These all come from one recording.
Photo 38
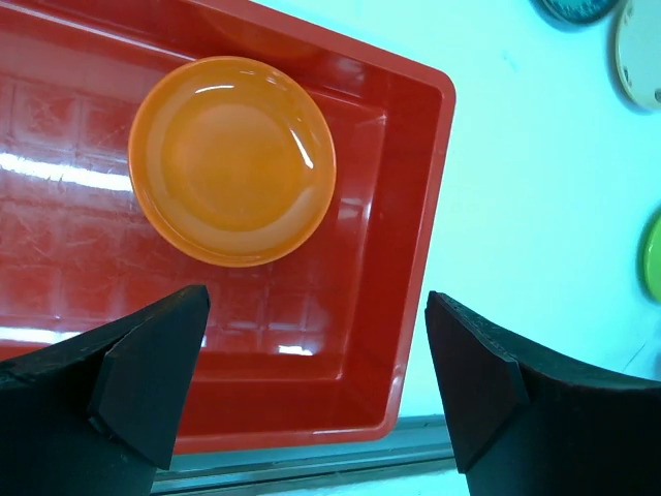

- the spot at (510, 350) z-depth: 8.8 centimeters
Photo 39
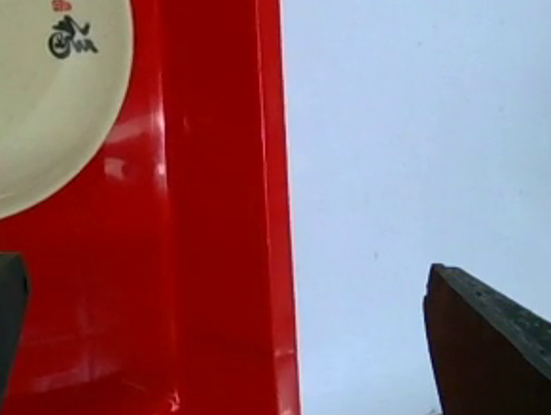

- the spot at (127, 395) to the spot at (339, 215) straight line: 15.8 centimeters
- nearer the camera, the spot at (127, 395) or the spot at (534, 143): the spot at (127, 395)
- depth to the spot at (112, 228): 34.3 centimeters
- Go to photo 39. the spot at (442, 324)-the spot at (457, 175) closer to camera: the spot at (442, 324)
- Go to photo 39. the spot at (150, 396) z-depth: 35.7 centimeters
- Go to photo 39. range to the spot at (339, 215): 43.1 centimeters
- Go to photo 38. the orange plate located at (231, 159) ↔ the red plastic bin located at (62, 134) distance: 11.5 centimeters
